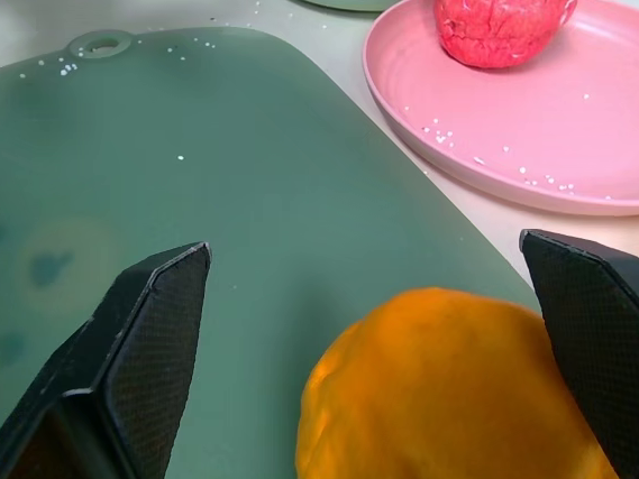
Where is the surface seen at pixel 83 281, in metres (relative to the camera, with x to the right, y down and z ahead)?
(-0.089, 0.016, 0.166)

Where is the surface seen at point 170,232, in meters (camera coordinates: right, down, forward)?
(-0.060, -0.003, 0.180)

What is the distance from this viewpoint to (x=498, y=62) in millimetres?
250

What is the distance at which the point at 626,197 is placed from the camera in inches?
7.72

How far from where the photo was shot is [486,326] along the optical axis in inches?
3.67

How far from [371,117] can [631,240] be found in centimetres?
13.3

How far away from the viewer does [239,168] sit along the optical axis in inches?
8.02

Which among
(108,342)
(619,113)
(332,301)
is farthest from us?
(619,113)

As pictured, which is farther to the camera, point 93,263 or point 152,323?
point 93,263

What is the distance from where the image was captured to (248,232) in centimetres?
18.1

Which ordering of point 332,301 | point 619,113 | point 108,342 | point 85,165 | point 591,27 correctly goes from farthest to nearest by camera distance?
point 591,27
point 619,113
point 85,165
point 332,301
point 108,342

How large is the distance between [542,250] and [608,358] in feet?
0.08

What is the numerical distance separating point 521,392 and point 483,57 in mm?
219

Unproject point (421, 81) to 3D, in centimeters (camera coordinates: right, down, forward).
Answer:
(5.9, -9.1, 25.2)

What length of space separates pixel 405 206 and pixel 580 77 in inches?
6.14

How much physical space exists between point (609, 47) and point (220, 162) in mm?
251

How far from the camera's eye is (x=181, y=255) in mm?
86

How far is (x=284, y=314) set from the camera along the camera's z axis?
0.16 m

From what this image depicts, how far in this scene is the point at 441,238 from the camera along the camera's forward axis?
0.18m

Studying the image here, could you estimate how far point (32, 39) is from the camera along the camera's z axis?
0.28 metres

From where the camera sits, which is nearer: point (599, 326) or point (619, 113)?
point (599, 326)

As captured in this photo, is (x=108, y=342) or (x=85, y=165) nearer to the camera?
(x=108, y=342)

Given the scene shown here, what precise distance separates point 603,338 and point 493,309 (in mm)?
27
